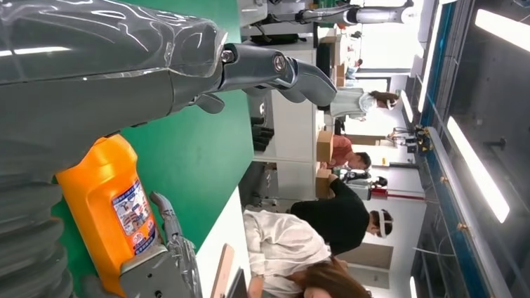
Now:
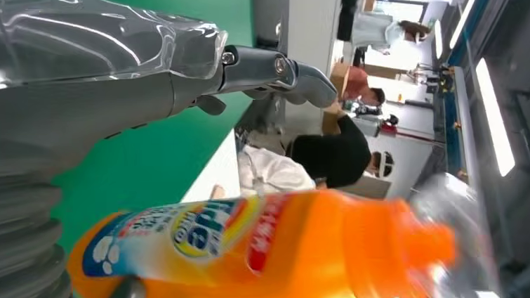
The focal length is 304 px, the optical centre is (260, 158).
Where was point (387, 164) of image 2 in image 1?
[386, 222]
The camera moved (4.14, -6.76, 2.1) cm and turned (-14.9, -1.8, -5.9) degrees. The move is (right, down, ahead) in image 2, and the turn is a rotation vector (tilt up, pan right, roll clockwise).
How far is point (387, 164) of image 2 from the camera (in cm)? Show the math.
Same point in image 1: (386, 222)
Lens distortion: small
Corrected for the turn = (386, 222) rotated by (14.9, 1.8, 5.9) degrees = (391, 155)
Parallax in y = 155 - 164 = -9 px, too small to triangulate
Estimated depth ≈ 245.7 cm
